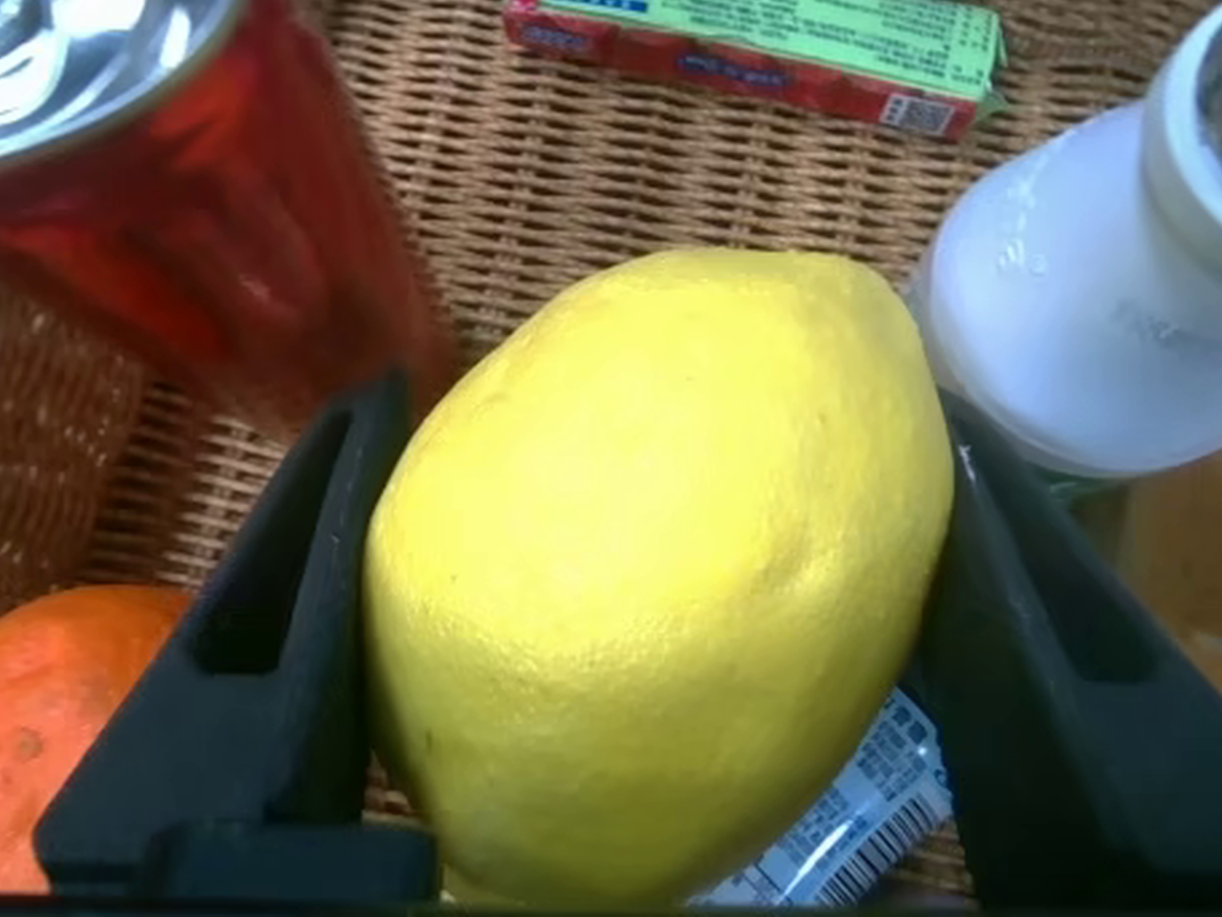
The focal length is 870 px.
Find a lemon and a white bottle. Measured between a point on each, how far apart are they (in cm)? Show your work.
Lemon: pixel (660, 526), depth ≈ 7.9 cm
White bottle: pixel (1159, 258), depth ≈ 9.5 cm
Difference across the image ≈ 6.3 cm
Depth difference = 9.5 - 7.9 = 1.6 cm
Straight-line distance = sqrt(difference across the image^2 + depth difference^2) = sqrt(6.3^2 + 1.6^2) = 6.5 cm
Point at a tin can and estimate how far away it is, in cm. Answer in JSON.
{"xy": [76, 103], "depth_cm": 8.3}
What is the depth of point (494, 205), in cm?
24.1
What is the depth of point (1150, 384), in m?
0.108
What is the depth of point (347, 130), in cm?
11.9
